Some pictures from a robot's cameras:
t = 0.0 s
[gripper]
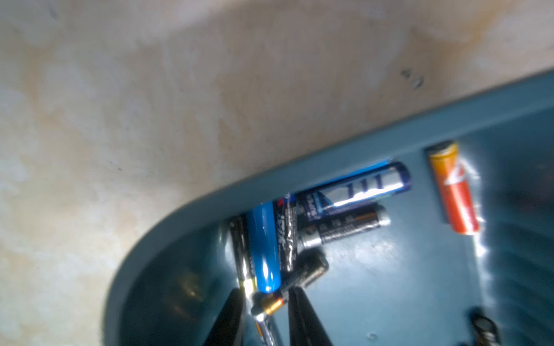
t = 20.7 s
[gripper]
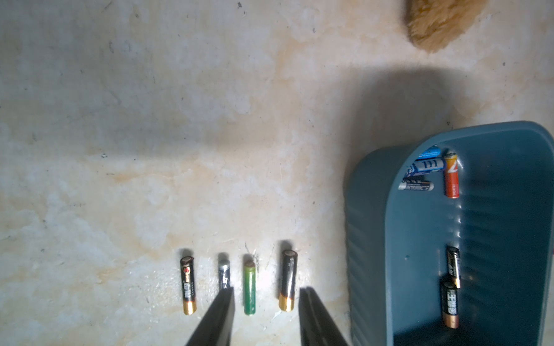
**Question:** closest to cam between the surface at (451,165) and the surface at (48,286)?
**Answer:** the surface at (48,286)

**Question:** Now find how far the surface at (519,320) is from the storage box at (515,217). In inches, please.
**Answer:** 3.5 inches

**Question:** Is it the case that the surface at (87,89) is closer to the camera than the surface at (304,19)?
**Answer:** yes

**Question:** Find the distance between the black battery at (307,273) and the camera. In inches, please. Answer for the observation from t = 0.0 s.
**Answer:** 4.3 inches

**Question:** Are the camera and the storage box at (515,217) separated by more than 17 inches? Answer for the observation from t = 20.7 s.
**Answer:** no

